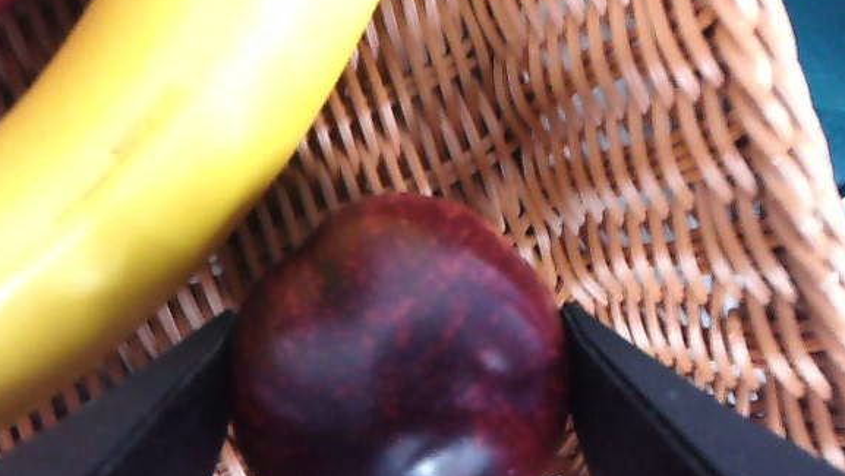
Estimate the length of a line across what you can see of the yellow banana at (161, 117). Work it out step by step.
Real span ≈ 4.0 cm
Edges: (62, 48), (263, 188)
Span in pixels = sqrt((263 - 62)^2 + (188 - 48)^2) = 245 px
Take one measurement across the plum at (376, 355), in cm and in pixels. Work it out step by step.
Real span ≈ 5.2 cm
Edges: (232, 355), (566, 355)
Span in pixels = 566 - 232 = 334 px
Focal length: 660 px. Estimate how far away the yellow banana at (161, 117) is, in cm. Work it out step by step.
Depth = focal length * real span / span in pixels = 660 * 4.0 / 245 = 10.8 cm
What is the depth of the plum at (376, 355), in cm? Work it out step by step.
Depth = focal length * real span / span in pixels = 660 * 5.2 / 334 = 10.3 cm
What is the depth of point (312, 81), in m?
0.111
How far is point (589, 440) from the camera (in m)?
0.106
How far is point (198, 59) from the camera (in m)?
0.102
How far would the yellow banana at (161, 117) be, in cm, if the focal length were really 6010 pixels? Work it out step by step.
Depth = focal length * real span / span in pixels = 6010 * 4.0 / 245 = 98.1 cm
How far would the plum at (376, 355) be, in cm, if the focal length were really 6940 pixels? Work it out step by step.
Depth = focal length * real span / span in pixels = 6940 * 5.2 / 334 = 108.0 cm
